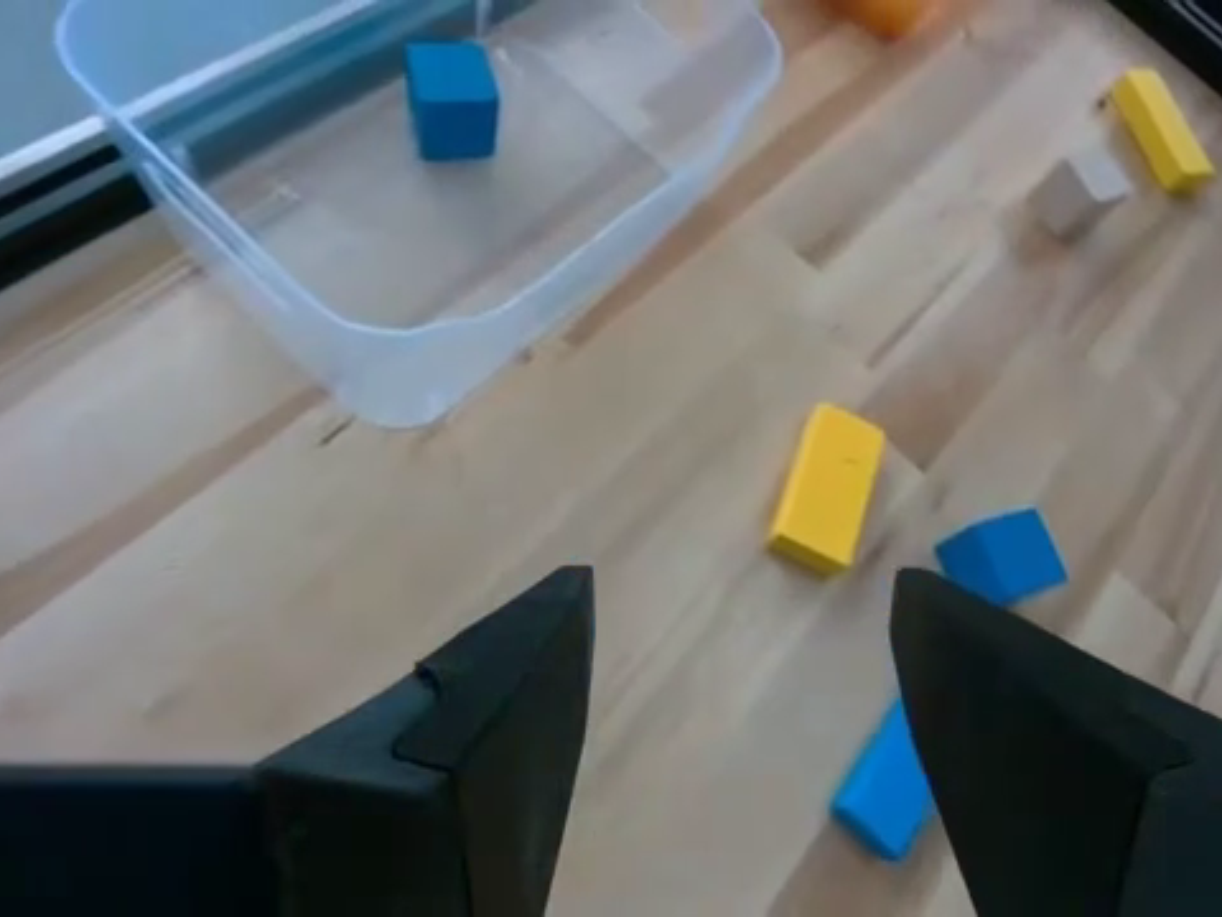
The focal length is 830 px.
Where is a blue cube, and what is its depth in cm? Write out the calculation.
Location: (454, 100)
Opposite edges: (408, 100), (497, 100)
Size in pixels = 497 − 408 = 89 px
Real size ≈ 3.2 cm
Distance = focal length × real size ÷ size in pixels = 830 × 3.2 ÷ 89 = 29.8 cm
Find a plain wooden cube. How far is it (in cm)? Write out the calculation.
Location: (1080, 189)
Opposite edges: (1056, 165), (1100, 218)
Size in pixels = √((1100 − 1056)² + (218 − 165)²) = 69 px
Real size ≈ 3.4 cm
Distance = focal length × real size ÷ size in pixels = 830 × 3.4 ÷ 69 = 40.9 cm
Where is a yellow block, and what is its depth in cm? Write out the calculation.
Location: (815, 531)
Opposite edges: (788, 476), (867, 503)
Size in pixels = √((867 − 788)² + (503 − 476)²) = 83 px
Real size ≈ 3.2 cm
Distance = focal length × real size ÷ size in pixels = 830 × 3.2 ÷ 83 = 32.0 cm
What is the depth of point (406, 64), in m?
0.31
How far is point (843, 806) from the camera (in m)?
0.27
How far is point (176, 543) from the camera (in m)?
0.25
